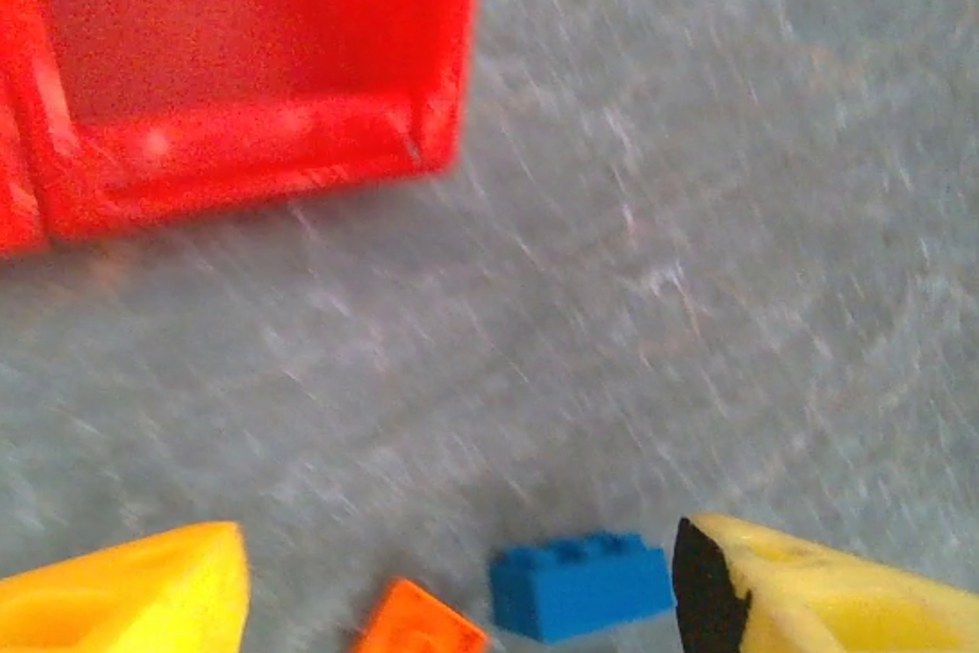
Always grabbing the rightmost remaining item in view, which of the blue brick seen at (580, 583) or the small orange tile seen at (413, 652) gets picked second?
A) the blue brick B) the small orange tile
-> B
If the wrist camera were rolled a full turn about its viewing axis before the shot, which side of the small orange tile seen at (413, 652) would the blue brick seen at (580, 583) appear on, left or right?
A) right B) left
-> A
